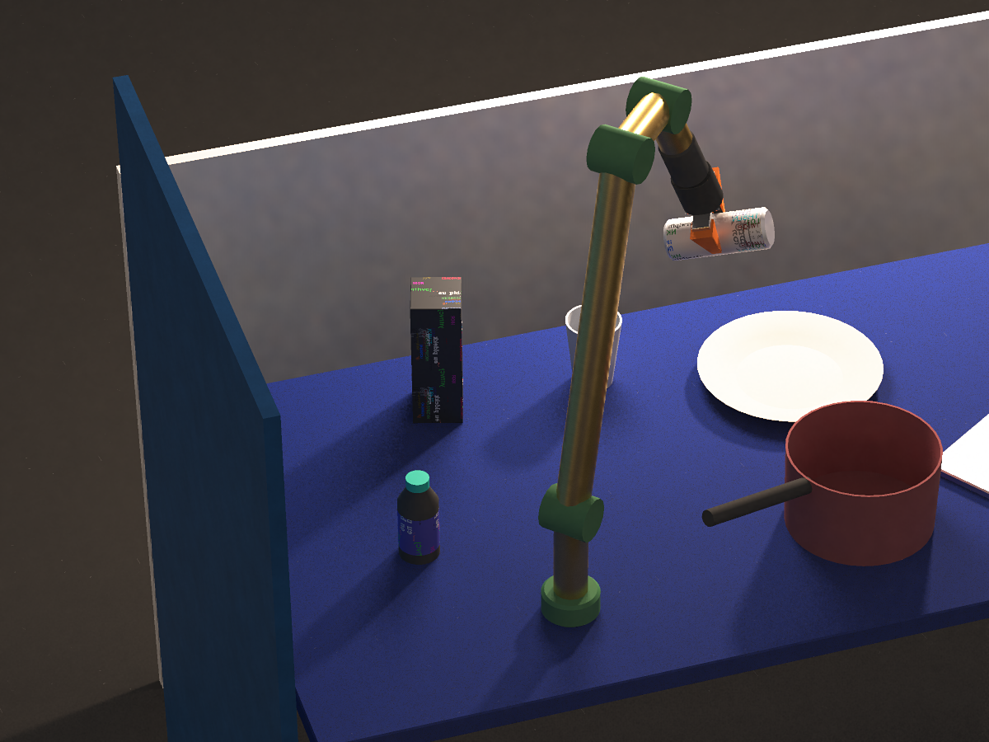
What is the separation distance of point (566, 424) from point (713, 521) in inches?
9.07

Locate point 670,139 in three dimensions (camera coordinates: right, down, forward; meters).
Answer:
(0.215, -0.283, 4.404)

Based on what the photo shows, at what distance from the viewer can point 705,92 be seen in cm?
512.7

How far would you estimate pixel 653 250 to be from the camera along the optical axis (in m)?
5.263

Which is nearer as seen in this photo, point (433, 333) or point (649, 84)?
point (649, 84)

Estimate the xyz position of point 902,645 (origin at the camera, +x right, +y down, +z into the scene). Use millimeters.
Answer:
(625, 422, 5523)

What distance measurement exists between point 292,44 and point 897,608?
275.8 centimetres

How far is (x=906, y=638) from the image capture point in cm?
553.7

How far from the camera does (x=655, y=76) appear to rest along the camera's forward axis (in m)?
5.089

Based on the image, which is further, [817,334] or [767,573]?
[817,334]

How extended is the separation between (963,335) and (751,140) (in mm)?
457

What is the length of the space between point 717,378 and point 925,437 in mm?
355

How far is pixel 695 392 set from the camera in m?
4.871

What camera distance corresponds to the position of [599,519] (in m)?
4.423

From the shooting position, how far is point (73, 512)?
580.0cm

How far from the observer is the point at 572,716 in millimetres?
5400

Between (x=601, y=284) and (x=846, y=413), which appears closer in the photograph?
(x=601, y=284)
